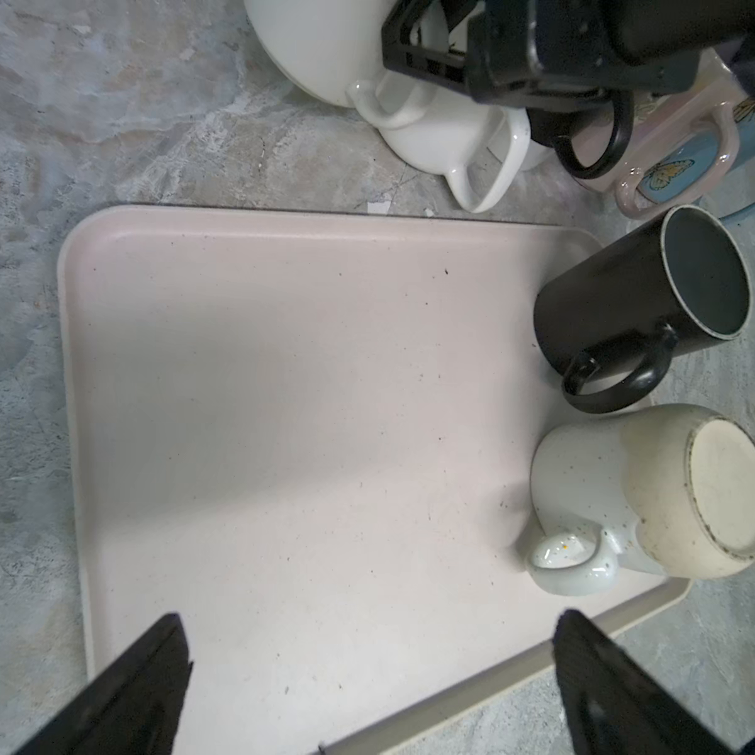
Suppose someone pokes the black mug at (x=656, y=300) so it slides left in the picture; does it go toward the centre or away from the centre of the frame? toward the centre
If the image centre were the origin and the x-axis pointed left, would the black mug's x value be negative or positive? negative
